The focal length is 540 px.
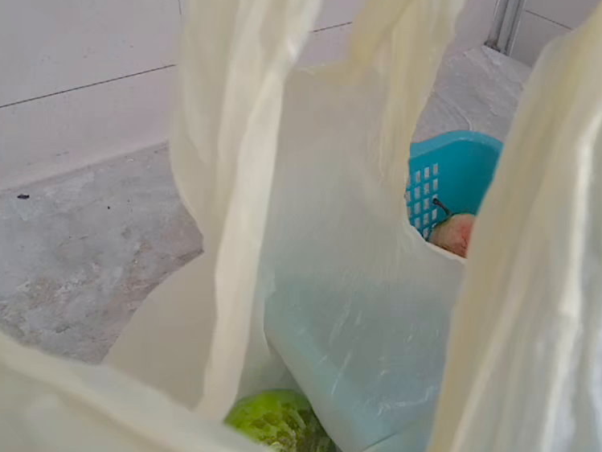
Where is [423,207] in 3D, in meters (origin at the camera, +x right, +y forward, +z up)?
(0.120, 0.517, 0.017)

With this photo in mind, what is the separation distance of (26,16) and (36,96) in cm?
7.2

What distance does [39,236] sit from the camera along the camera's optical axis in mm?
477

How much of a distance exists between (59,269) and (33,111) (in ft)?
0.58

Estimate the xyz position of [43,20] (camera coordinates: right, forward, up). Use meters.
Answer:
(-0.234, 0.500, 0.176)

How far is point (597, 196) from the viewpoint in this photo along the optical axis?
6.4 centimetres

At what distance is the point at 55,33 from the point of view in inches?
20.10

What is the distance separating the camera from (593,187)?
0.06 metres

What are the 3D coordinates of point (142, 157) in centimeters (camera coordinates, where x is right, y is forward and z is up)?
(-16.4, 56.7, 6.7)

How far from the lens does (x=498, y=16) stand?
2.712ft

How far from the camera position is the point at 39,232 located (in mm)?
479

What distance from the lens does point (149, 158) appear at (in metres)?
0.57

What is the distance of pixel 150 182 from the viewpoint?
0.54 m

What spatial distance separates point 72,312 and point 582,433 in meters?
0.41

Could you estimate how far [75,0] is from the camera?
50.5 cm
